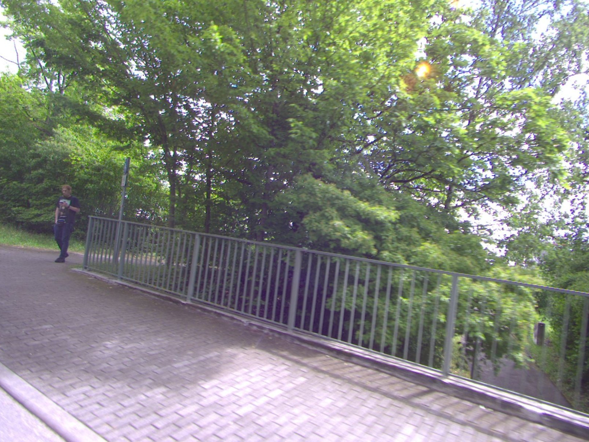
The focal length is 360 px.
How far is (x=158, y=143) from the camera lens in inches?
332

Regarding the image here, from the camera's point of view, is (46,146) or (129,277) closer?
(129,277)

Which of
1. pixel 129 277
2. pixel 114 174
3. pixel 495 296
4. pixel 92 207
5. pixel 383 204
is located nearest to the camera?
pixel 495 296

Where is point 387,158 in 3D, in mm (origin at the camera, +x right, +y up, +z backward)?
(2485, 1594, -9527)

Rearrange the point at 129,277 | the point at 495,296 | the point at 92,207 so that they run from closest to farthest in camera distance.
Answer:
the point at 495,296 < the point at 129,277 < the point at 92,207

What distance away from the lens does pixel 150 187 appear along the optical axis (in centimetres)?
1394

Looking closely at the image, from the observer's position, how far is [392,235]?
523cm

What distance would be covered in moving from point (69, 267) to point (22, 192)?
795 centimetres

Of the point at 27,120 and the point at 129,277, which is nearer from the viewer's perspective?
the point at 129,277

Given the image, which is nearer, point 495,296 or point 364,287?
point 495,296

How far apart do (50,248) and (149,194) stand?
4.16 meters

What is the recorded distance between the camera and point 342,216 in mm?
5206

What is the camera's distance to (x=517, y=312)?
351cm

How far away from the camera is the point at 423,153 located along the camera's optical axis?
646 cm

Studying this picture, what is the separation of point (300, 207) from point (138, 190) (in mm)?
10987

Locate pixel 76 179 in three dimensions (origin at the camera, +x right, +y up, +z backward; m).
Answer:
(-7.65, 1.38, -13.43)

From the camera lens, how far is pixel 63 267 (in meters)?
8.34

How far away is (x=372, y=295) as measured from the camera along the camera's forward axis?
5.79 meters

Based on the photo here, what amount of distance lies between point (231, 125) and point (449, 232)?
14.1 feet

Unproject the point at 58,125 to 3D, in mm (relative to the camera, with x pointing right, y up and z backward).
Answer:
(-7723, 2999, -12602)

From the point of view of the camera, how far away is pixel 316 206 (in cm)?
513

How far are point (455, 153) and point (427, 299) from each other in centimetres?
249

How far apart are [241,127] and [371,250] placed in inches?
109
